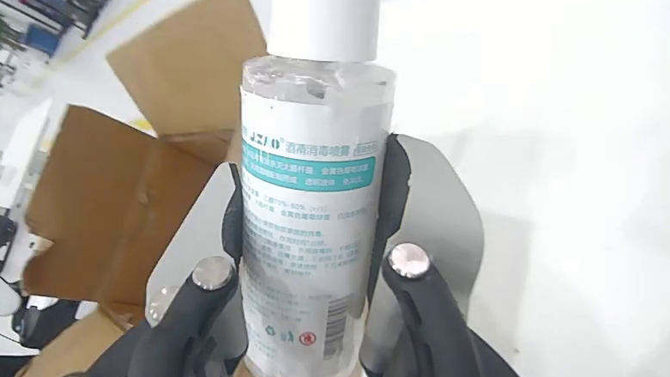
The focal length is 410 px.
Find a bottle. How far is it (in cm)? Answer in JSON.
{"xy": [316, 102], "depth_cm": 8.5}
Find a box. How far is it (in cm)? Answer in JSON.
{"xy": [114, 193], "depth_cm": 52.2}
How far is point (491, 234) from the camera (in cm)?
36.6
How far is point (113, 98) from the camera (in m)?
3.459
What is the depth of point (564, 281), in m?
0.313
